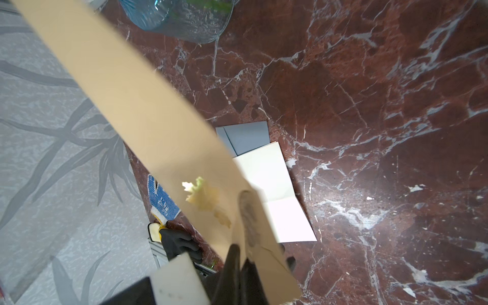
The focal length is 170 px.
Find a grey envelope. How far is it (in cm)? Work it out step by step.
Pixel: (243, 138)
Opposite edges: (241, 124), (245, 152)
Size in pixels = √((245 - 241)² + (152 - 124)²) = 28 px
Actual size ≈ 5.1 cm
Depth = focal length · actual size / size in pixels = 170 · 5.1 / 28 = 31.0 cm
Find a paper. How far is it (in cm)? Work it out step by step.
Pixel: (261, 165)
Opposite edges: (255, 149), (291, 241)
Size in pixels = √((291 - 255)² + (241 - 149)²) = 99 px
Actual size ≈ 18.7 cm
Depth = focal length · actual size / size in pixels = 170 · 18.7 / 99 = 32.1 cm
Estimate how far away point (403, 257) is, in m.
0.249
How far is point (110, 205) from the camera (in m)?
0.592
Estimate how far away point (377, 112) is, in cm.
21.5
